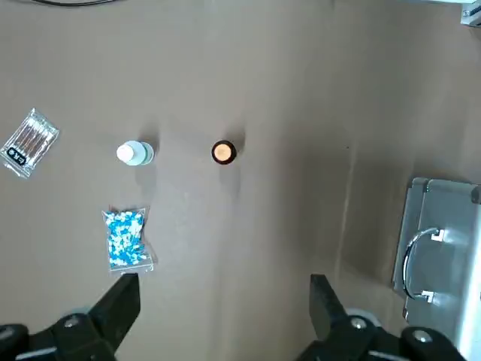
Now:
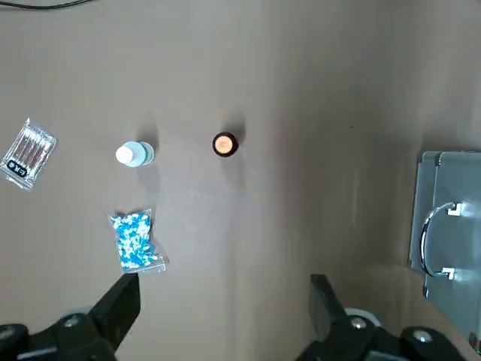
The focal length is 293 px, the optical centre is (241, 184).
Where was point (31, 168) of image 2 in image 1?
[30, 157]
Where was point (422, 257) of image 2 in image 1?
[404, 278]
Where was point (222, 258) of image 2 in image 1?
[211, 263]
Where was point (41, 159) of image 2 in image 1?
[42, 149]
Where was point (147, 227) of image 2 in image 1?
[139, 226]
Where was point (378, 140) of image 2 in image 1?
[372, 161]
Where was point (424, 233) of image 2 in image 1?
[407, 255]
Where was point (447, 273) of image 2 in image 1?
[426, 296]
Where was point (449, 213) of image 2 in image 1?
[432, 238]
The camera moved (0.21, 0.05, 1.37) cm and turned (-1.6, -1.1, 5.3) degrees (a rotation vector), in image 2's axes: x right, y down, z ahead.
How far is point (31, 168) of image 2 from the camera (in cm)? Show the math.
Match in image 1: (30, 157)
Lens distortion: small
Without the rotation = (30, 157) rotated by (1.6, 1.1, -5.3) degrees = (36, 168)
Parallax in x = 36 − 31 = 5 px, too small to triangulate
Depth ≈ 58.9 cm
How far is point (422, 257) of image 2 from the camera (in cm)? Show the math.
Match in image 1: (404, 278)
Lens distortion: small
Without the rotation = (404, 278) rotated by (1.6, 1.1, -5.3) degrees = (418, 254)
Parallax in x = 418 − 422 = -4 px, too small to triangulate
Depth ≈ 42.2 cm
